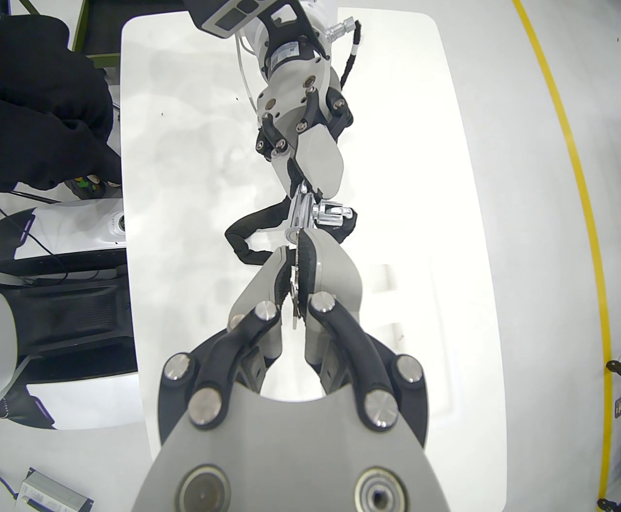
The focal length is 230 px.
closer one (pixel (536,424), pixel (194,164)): Pixel (194,164).
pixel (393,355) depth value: 78 mm.
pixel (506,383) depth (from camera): 1146 mm.
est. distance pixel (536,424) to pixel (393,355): 1834 mm.
